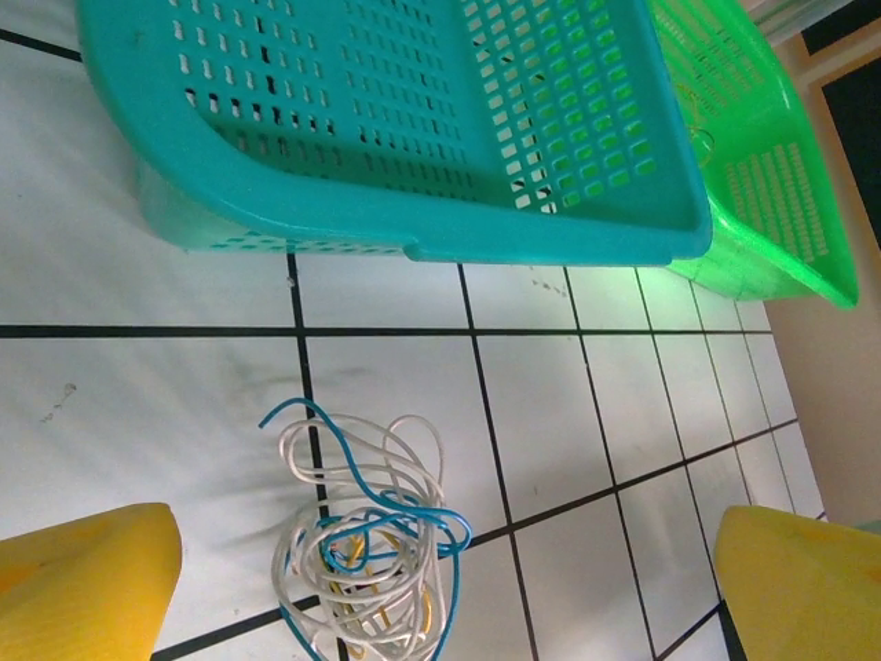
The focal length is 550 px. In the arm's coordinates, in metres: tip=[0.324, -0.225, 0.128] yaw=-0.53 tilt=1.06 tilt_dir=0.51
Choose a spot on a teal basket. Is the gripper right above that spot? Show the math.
Teal basket: at (415, 124)
Where the gripper would land: (199, 542)
Gap right in the image ≈ 0.076 m
Gap up in the image ≈ 0.213 m
Image right, in the arm's axes = (cos(yaw), sin(yaw)) = (cos(-0.53), sin(-0.53)) = (0.863, -0.506)
Image up, in the arm's axes = (-sin(yaw), cos(yaw)) = (0.506, 0.863)
Move = gap right × image right + gap up × image up = 0.076 × (0.863, -0.506) + 0.213 × (0.506, 0.863) = (0.173, 0.145) m
New position = tip + move = (0.324, -0.225) + (0.173, 0.145) = (0.497, -0.080) m
Distance to move = √(0.173² + 0.145²) = 0.226 m
Lined up (within 0.02 m)? 0.226 ≥ 0.02, so no
